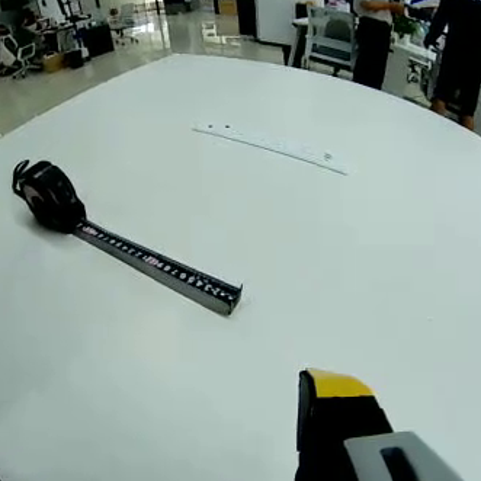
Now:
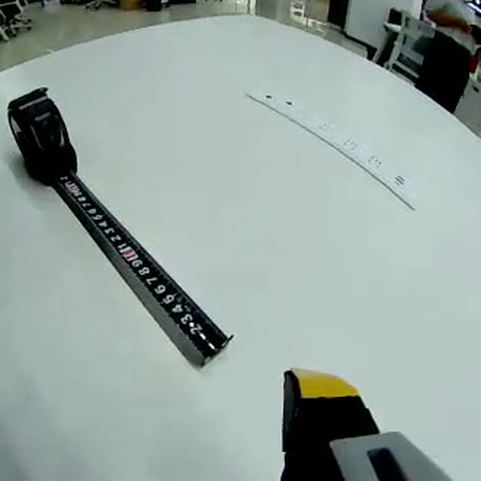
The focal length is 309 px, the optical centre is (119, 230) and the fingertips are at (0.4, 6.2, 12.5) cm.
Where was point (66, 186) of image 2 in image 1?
[83, 231]
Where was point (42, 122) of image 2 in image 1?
[60, 184]
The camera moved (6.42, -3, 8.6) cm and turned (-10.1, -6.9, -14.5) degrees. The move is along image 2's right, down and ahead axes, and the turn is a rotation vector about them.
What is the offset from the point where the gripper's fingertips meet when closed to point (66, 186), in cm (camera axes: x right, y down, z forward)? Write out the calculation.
Same point in image 1: (83, 231)
Lens distortion: small
Corrected for the turn = (83, 231) rotated by (10.1, 6.9, 14.5) degrees = (128, 172)
Shift in x = 128 - 66 = 62 px
Pixels from centre = 128 - 119 = 9 px
Depth = (focal length * move right - pixels from centre * move ahead) / shift = (309 * 6.42 - 9 * 8.6) / 62 = (1983.78 - 77.4) / 62 = 1906.38 / 62 = 30.7 cm
Right of the camera ~ -5.4 cm
Down from the camera ~ -4.4 cm
Offset = (right, down, depth) - fingertips = (-5.4, -4.4, 30.7) - (0.4, 6.2, 12.5) = (-5.8, -10.6, 18.2) cm
Would closing now pinch that exact spot? no
